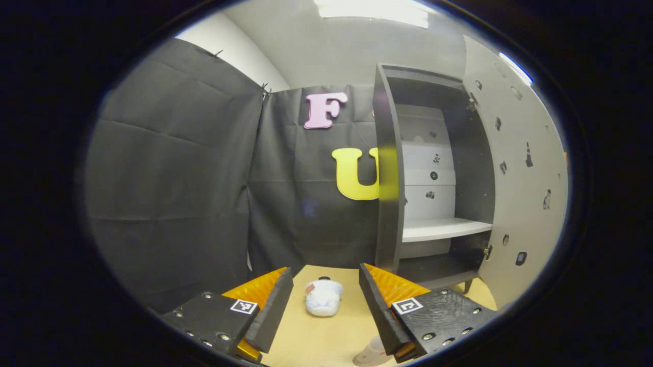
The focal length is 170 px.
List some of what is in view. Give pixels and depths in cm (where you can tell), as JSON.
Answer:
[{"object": "wooden table", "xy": [326, 331]}, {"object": "white shelf", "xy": [444, 228], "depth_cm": 42.6}, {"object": "cabinet", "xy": [433, 168], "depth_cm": 64.7}, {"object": "small white bottle", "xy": [323, 296], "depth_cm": 43.9}]

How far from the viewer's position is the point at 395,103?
2.286ft

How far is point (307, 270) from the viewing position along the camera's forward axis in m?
0.876

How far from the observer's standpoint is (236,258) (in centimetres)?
84.5

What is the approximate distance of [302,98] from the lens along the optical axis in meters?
1.085

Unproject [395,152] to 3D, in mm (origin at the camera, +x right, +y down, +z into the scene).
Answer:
(190, -104, 403)

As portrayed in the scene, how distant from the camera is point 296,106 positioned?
1.087 meters

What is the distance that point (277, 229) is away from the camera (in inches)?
39.09

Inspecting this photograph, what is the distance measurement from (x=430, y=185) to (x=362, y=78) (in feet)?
8.197

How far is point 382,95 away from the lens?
0.473m

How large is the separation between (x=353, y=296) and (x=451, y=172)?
2.651ft

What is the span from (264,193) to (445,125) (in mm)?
1185

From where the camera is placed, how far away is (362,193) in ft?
2.970

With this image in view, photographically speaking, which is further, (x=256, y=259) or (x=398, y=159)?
(x=256, y=259)

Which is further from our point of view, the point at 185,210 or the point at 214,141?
the point at 214,141

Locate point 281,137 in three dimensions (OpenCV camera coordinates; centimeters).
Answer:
(-30.1, -38.5, 106.1)

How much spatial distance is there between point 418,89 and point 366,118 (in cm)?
51.8

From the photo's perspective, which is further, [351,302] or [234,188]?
[234,188]
